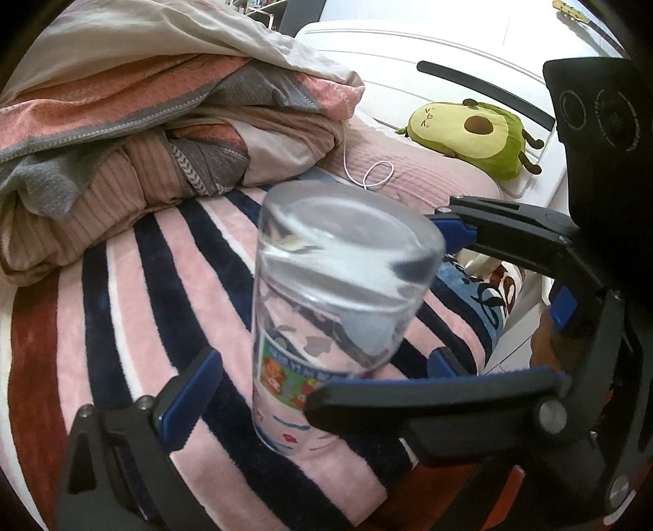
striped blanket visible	1
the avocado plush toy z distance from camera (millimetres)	497
